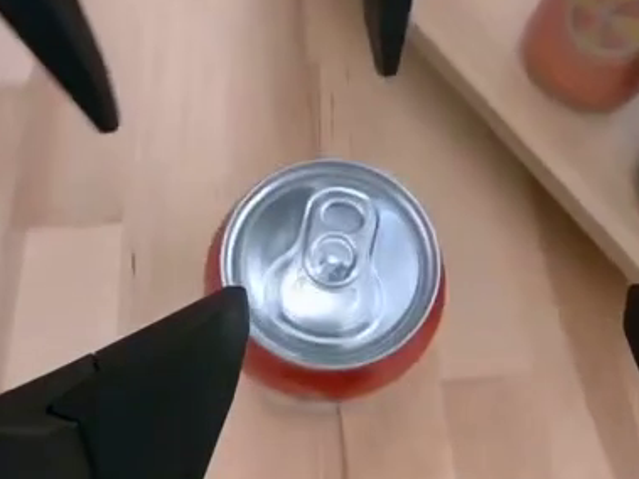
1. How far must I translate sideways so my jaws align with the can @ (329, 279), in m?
left: 0.026
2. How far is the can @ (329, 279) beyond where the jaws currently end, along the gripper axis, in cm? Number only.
2.3
